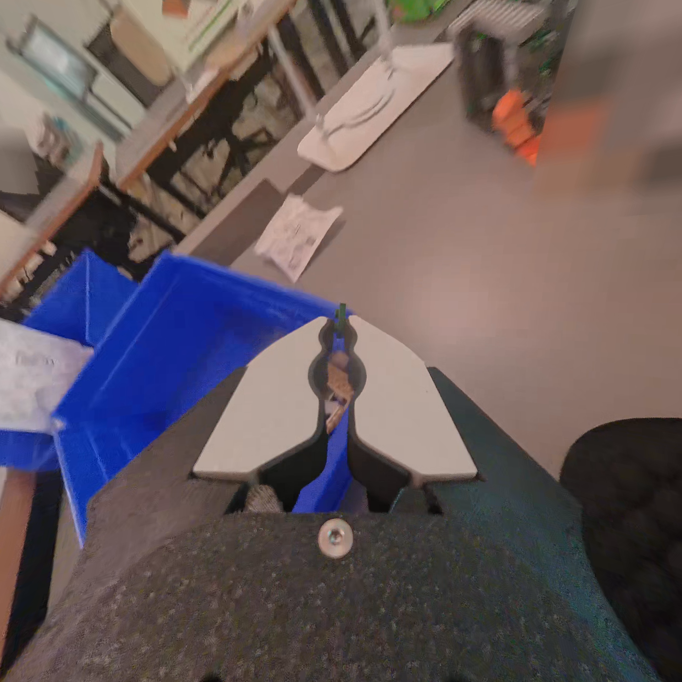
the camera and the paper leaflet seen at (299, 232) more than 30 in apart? no
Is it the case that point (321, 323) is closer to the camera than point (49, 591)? yes
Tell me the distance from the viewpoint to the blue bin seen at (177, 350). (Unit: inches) about 14.3 in
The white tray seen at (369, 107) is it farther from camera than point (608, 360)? yes
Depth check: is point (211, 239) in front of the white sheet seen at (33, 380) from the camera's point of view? no
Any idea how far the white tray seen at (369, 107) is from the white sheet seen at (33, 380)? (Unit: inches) about 24.1 in
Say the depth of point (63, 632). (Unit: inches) about 1.6 in
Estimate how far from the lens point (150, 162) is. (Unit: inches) about 51.3 in
